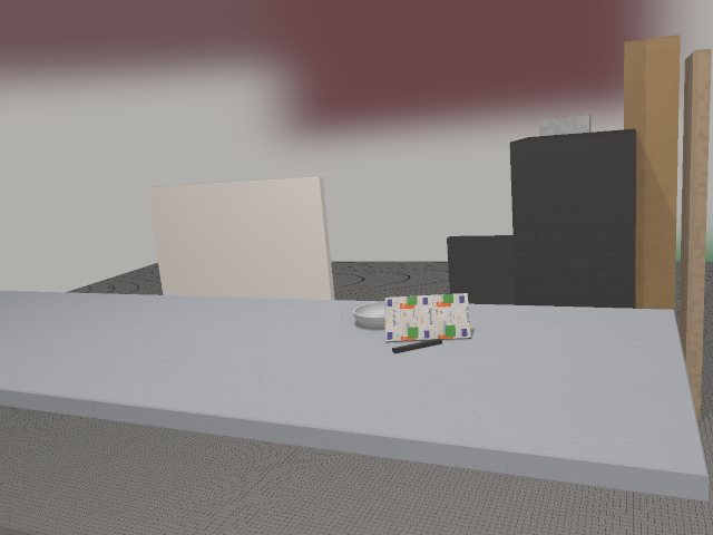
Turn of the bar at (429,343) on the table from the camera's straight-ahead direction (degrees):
72
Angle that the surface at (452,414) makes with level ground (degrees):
0
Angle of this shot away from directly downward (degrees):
78
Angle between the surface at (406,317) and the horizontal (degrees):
47
